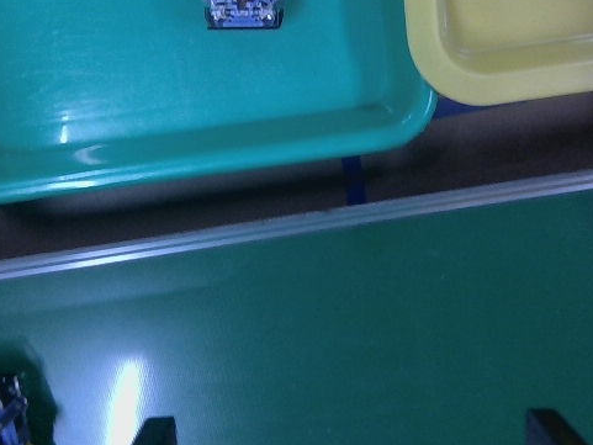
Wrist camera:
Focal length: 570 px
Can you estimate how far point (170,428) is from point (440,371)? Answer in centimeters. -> About 15.6 cm apart.
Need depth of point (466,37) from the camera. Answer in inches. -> It's 11.1 in away.
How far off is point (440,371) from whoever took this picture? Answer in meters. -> The depth is 0.260 m.
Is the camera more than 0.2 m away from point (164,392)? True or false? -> True.
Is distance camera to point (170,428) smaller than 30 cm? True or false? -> True.
